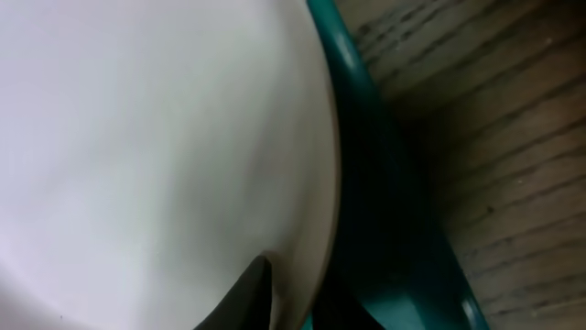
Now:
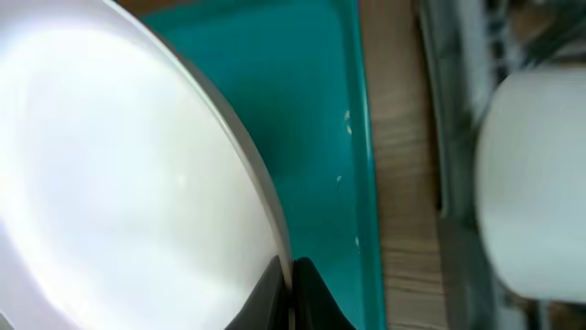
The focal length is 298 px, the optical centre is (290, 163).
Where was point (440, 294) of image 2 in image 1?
out of view
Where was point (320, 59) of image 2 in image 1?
out of view
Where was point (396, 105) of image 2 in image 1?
out of view
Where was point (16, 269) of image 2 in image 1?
out of view
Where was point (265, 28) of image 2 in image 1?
out of view
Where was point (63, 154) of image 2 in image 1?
out of view
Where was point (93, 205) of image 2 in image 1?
out of view
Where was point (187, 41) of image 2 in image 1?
out of view
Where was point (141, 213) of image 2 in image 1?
out of view
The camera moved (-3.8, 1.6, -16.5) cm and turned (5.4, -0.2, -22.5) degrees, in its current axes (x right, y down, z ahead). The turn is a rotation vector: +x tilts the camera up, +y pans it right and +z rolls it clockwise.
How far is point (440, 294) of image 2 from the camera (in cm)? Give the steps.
In image 1: out of view, so can't triangulate
Depth by eye ≈ 23.2 cm
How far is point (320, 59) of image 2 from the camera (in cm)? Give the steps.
In image 1: out of view, so can't triangulate
Depth by eye ≈ 26.4 cm
